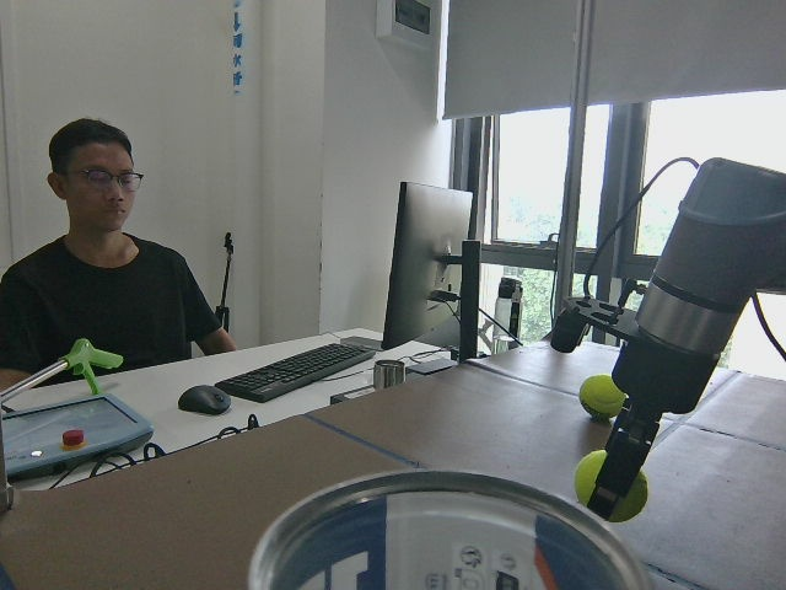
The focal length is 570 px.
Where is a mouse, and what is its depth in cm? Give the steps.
Location: (200, 398)
Edge pixels: (181, 396), (230, 402)
Apparent span = √((230 − 181)² + (402 − 396)²) = 49 px
Real span ≈ 9.4 cm
Depth = focal length × real span / apparent span = 570 × 9.4 / 49 = 109.3 cm
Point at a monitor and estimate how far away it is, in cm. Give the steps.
Location: (432, 220)
Edge pixels: (420, 340), (435, 187)
Apparent span = √((435 − 420)² + (340 − 187)²) = 154 px
Real span ≈ 32.6 cm
Depth = focal length × real span / apparent span = 570 × 32.6 / 154 = 120.7 cm
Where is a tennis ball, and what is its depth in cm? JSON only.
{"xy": [629, 507], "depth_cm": 51.7}
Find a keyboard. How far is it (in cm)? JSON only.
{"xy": [268, 381], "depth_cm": 123.5}
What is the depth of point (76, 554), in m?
0.487
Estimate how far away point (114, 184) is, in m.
1.375
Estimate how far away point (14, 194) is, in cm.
216.7
